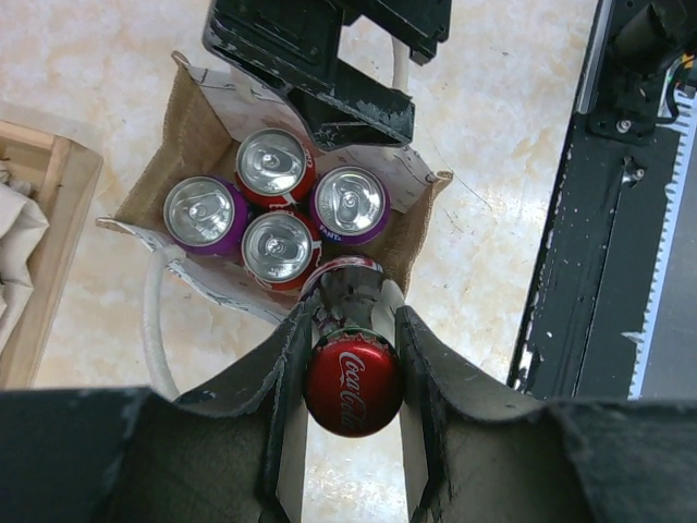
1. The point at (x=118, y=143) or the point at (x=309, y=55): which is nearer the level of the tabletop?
The point at (x=118, y=143) is lower.
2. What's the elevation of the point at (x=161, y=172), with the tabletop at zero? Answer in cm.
Its height is 13.4 cm.
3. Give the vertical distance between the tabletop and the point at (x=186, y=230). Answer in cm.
Its height is 11.3 cm.
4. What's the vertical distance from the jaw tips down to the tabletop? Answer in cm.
The drop is 28.7 cm.
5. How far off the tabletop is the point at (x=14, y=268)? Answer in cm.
Its height is 7.9 cm.
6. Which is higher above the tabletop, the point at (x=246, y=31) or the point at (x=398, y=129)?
It's the point at (x=246, y=31).
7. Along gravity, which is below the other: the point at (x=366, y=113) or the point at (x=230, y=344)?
The point at (x=230, y=344) is lower.
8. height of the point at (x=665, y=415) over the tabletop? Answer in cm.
It's 40.3 cm up.
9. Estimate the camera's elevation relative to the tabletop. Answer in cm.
It's 43.7 cm up.
